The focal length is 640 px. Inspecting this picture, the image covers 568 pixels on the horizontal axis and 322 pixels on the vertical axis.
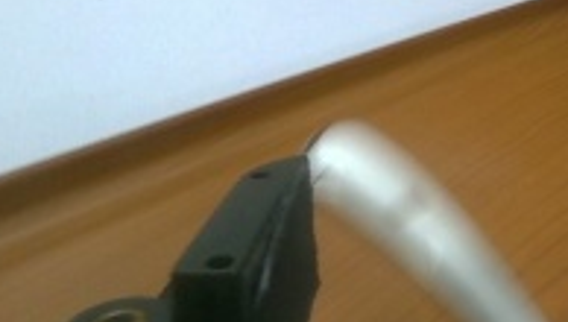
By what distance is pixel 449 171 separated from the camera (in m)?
0.209

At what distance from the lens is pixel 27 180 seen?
0.170 m

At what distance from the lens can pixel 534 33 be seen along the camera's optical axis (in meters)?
0.299

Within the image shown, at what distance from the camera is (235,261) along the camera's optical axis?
72mm

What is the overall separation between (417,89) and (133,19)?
0.359 feet

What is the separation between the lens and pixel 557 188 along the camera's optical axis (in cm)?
21.2

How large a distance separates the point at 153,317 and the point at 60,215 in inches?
4.39

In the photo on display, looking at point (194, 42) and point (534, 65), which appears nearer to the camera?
point (194, 42)

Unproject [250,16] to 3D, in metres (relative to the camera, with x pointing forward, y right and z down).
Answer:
(0.269, -0.013, -0.059)

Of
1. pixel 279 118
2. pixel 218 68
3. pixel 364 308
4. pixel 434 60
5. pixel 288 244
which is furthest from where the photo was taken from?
pixel 434 60

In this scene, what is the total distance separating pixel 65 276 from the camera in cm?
16.0

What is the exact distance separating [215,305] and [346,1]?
0.245 metres

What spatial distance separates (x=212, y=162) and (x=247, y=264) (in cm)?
12.4

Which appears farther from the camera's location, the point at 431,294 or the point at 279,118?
the point at 279,118

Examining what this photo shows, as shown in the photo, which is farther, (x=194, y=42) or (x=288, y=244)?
(x=194, y=42)

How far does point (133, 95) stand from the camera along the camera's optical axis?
219 millimetres

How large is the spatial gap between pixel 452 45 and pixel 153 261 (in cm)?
16.7

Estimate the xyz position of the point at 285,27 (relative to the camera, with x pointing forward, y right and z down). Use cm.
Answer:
(26.8, 0.2, -5.5)

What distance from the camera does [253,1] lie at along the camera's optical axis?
27.9 centimetres

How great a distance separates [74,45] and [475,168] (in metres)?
0.143

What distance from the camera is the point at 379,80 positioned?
0.242 m

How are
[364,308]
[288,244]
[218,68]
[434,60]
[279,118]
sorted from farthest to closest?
[434,60]
[218,68]
[279,118]
[364,308]
[288,244]

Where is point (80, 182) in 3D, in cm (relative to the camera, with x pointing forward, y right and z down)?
(17.8, -5.1, 0.6)
